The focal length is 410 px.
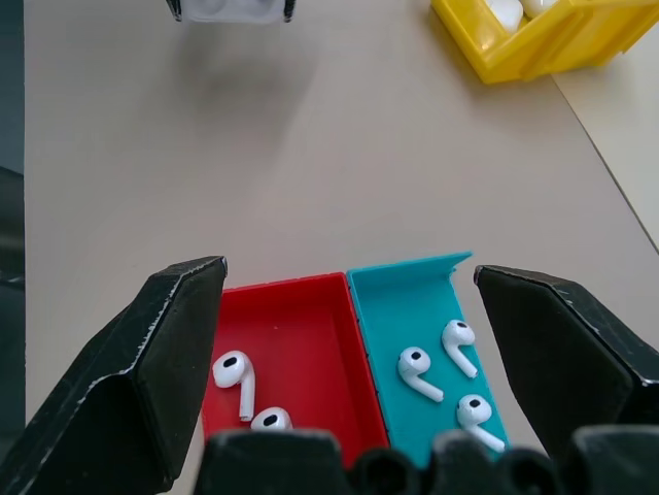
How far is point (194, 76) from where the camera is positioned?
0.885ft

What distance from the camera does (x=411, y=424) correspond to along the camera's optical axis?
0.196 metres

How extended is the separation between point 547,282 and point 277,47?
0.275 meters

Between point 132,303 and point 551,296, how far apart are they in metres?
0.074

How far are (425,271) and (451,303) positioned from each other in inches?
0.99

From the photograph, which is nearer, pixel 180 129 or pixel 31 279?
pixel 31 279

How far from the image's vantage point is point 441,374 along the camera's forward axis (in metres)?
0.211

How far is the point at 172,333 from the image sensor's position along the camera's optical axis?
0.068 m

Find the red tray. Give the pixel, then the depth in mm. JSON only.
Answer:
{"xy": [298, 330], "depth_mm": 206}

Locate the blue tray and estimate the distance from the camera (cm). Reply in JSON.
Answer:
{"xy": [413, 310], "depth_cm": 22.3}

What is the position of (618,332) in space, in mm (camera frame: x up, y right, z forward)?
(-14, 48, 66)

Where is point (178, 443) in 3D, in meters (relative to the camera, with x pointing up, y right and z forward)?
(-0.034, -0.025, 0.069)

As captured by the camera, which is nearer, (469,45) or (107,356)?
(107,356)

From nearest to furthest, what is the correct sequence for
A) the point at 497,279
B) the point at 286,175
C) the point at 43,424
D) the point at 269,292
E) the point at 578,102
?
1. the point at 43,424
2. the point at 497,279
3. the point at 269,292
4. the point at 286,175
5. the point at 578,102

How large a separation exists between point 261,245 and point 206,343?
0.141 metres

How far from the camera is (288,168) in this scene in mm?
252

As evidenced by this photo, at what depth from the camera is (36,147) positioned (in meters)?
0.227

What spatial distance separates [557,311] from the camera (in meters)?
0.072

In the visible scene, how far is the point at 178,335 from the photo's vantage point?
7.0cm
